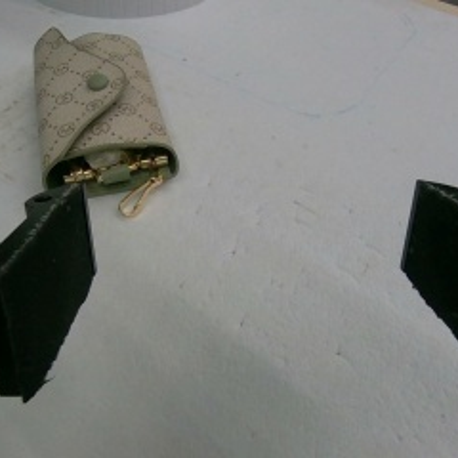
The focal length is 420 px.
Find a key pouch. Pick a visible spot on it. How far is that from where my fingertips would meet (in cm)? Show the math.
Where the fingertips would meet: at (247, 260), depth ≈ 11.2 cm
Key pouch: at (104, 140), depth ≈ 18.3 cm
Forward = object depth - fingertip depth = 18.3 - 11.2 = 7.1 cm
Right of the fingertips ≈ -5.8 cm
Down from the fingertips ≈ -4.8 cm
Total distance = sqrt(forward^2 + right^2 + down^2) = sqrt(7.1^2 + (-5.8)^2 + (-4.8)^2) = 10.3 cm
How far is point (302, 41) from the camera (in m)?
0.299
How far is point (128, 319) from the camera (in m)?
0.158
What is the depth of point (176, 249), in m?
0.180
